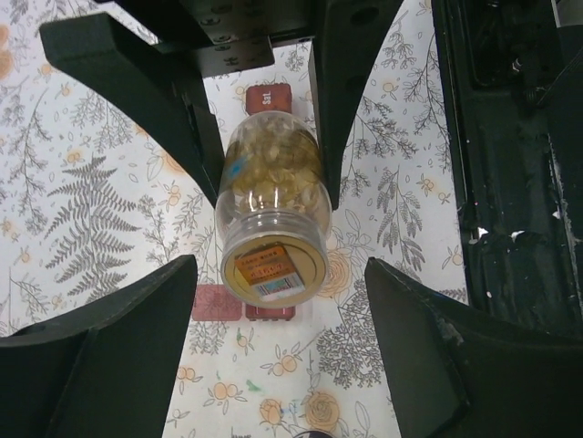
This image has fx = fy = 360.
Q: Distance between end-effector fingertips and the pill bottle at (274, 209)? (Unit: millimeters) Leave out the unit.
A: 30
